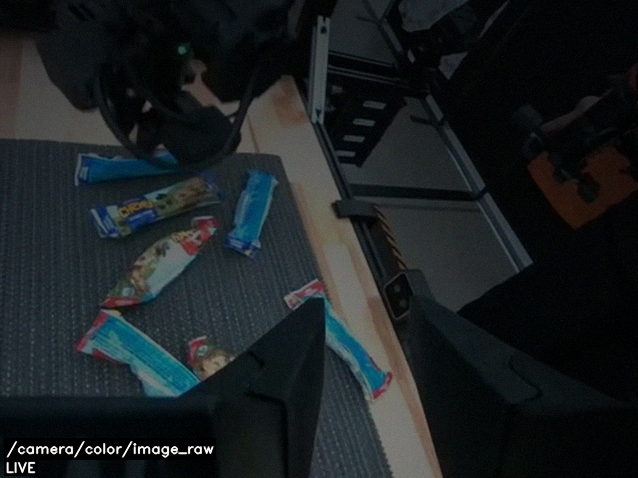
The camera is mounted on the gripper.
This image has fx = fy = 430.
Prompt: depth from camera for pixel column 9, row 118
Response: 456mm.

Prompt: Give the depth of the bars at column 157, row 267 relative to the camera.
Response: 399mm.

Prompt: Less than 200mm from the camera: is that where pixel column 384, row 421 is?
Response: No.

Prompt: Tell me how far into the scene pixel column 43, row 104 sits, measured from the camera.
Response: 484mm.

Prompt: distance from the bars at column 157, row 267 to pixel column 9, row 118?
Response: 238mm.

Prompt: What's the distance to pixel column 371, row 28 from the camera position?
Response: 2941mm.

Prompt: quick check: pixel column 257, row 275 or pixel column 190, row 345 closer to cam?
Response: Pixel column 190, row 345.

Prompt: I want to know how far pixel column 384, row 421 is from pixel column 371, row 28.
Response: 3012mm.

